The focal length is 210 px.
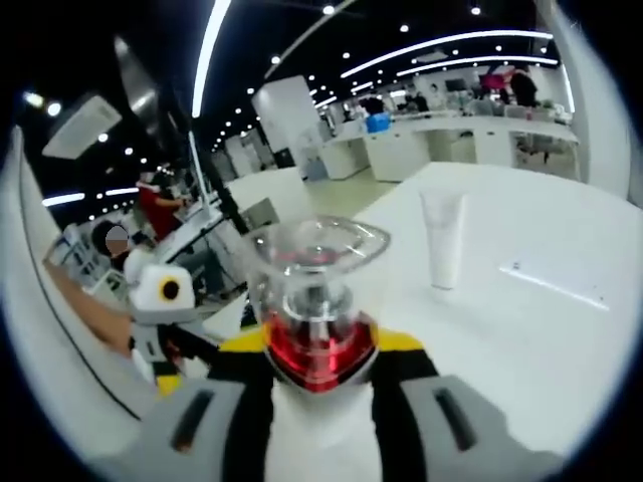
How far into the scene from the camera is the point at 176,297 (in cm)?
18.0

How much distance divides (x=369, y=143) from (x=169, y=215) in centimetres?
268.4

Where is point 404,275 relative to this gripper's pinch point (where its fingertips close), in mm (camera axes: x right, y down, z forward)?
(143, 16, 245)

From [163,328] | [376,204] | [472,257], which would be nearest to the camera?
[163,328]

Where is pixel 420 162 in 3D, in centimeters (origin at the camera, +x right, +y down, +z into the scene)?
(122.2, -95.3, 231.2)

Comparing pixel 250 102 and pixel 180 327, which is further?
pixel 250 102

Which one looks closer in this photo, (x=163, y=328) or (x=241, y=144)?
(x=163, y=328)

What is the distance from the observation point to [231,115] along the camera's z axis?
4372 mm

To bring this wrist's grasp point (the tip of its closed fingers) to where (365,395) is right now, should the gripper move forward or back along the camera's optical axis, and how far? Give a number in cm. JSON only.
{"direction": "forward", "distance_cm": 8.0}

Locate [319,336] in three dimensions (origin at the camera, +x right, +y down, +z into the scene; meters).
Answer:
(-0.001, 0.034, 0.067)

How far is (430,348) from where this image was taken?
0.233m

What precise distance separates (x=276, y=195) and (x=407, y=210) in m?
1.562

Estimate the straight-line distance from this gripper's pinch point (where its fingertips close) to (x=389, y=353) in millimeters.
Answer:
52

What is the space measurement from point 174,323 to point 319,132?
3.965m

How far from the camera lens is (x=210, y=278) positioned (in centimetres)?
159.1

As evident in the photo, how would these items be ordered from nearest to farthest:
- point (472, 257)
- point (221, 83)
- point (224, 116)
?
point (472, 257) → point (221, 83) → point (224, 116)

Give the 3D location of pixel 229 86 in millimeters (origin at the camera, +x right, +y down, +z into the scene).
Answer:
(-1957, -3178, 3237)

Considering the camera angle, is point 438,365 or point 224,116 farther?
point 224,116

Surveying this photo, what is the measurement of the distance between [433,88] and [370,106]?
6.213ft

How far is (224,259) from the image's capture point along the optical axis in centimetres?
169.9

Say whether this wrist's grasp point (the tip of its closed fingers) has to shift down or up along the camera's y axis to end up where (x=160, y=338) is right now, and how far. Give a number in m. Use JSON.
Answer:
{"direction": "down", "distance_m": 0.048}

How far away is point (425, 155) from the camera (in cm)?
234.1

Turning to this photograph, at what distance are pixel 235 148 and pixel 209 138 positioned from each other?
2.596 ft

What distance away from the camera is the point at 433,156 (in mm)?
2495

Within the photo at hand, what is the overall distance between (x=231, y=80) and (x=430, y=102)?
15.747 ft

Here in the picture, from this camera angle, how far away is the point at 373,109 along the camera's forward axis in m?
4.364

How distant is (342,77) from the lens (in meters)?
4.500
